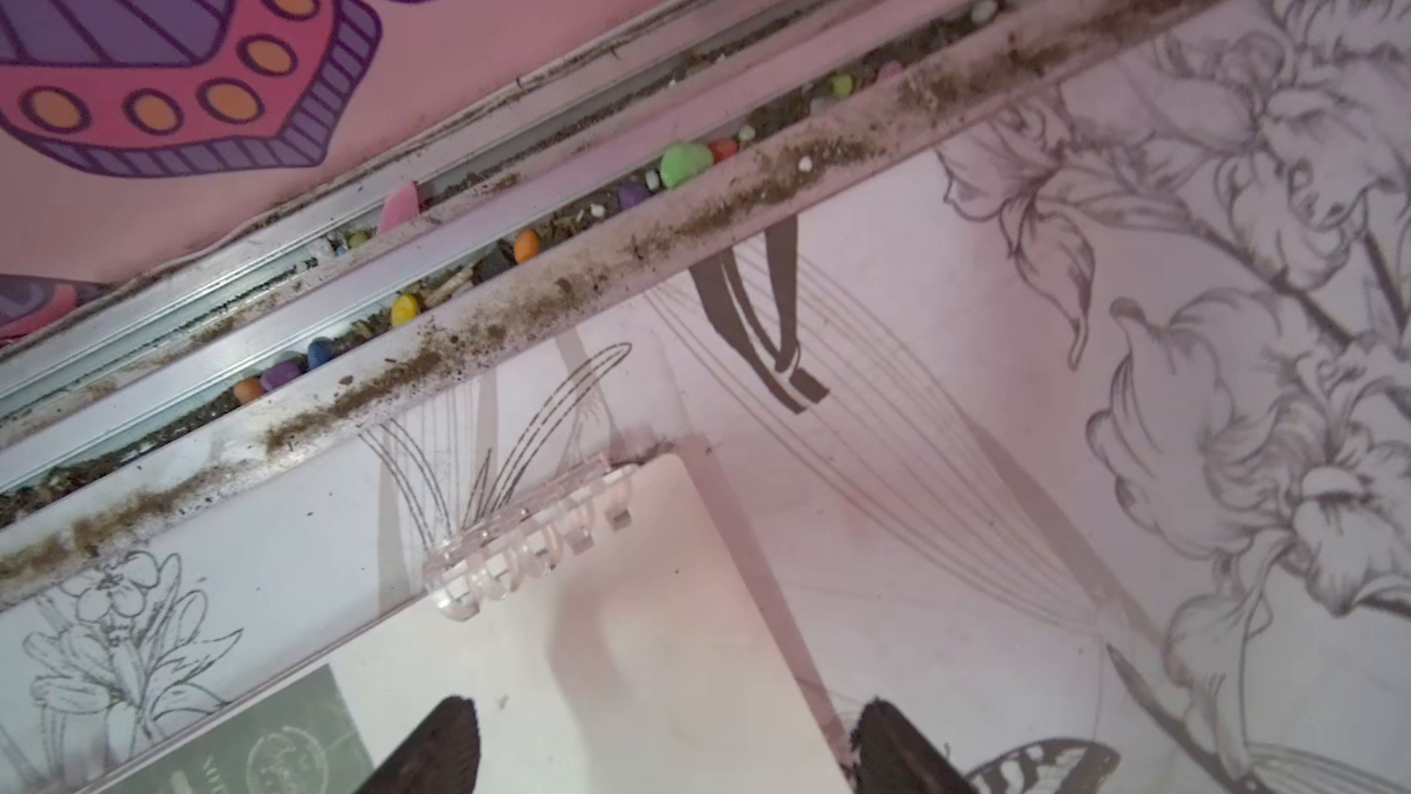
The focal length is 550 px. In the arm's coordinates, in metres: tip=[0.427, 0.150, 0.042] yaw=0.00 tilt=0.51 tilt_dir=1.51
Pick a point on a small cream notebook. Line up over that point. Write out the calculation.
Small cream notebook: at (660, 791)
Where the gripper would land: (667, 674)
Offset right in the picture: about -0.001 m
Offset up in the picture: about -0.025 m
Picture right, in the arm's axes = (cos(yaw), sin(yaw)) = (cos(0.00), sin(0.00)) = (1.000, 0.000)
Picture up, in the arm's axes = (-sin(yaw), cos(yaw)) = (0.000, 1.000)
Move = offset right * picture right + offset up * picture up = -0.001 * (1.000, 0.000) + (-0.025) * (0.000, 1.000) = (-0.001, -0.025) m
Target = tip + move = (0.427, 0.150) + (-0.001, -0.025) = (0.426, 0.125) m
Distance to move = sqrt((-0.001)^2 + (-0.025)^2) = 0.025 m
Lined up already (within 0.02 m)? 0.025 >= 0.02, so no
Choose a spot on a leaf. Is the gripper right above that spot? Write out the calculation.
Leaf: at (77, 697)
Where the gripper would land: (667, 674)
Offset right in the picture: about -0.135 m
Offset up in the picture: about -0.007 m
Picture right, in the arm's axes = (cos(yaw), sin(yaw)) = (cos(0.00), sin(0.00)) = (1.000, 0.000)
Picture up, in the arm's axes = (-sin(yaw), cos(yaw)) = (0.000, 1.000)
Move = offset right * picture right + offset up * picture up = -0.135 * (1.000, 0.000) + (-0.007) * (0.000, 1.000) = (-0.135, -0.007) m
Target = tip + move = (0.427, 0.150) + (-0.135, -0.007) = (0.292, 0.143) m
Distance to move = sqrt((-0.135)^2 + (-0.007)^2) = 0.135 m
Lined up (within 0.02 m)? 0.135 >= 0.02, so no
